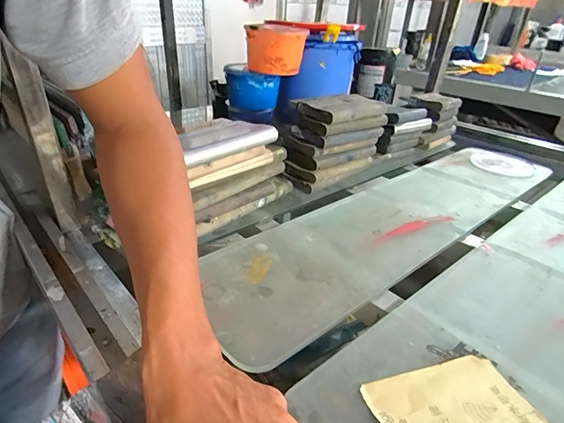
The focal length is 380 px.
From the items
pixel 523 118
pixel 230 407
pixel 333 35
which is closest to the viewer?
pixel 230 407

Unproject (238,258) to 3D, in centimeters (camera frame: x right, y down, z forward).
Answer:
(-6.2, 6.6, 52.2)

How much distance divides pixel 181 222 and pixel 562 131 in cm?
254.4

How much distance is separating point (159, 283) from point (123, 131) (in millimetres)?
141

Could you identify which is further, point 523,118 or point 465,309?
point 523,118

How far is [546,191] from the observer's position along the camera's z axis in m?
0.79

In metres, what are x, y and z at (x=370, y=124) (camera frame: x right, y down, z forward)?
(0.165, -0.163, 0.730)

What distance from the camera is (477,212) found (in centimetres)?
69.1

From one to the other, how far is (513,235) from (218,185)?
474 mm

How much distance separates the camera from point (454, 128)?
1.02m

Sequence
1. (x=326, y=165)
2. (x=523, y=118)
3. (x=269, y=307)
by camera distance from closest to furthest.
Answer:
(x=269, y=307), (x=326, y=165), (x=523, y=118)

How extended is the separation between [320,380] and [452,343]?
157 millimetres

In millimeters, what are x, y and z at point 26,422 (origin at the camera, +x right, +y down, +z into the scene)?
(-452, 373, 620)

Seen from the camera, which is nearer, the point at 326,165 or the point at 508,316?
the point at 508,316

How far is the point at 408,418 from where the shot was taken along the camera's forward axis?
1.084ft

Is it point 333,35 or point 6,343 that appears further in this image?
point 333,35

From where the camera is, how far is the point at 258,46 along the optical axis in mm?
720

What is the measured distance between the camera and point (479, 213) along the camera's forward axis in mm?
687

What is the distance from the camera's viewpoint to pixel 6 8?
244mm

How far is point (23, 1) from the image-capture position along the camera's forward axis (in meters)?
0.24

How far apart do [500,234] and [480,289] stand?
159 millimetres

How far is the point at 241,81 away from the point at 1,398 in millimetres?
691

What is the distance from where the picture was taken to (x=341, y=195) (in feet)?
2.40
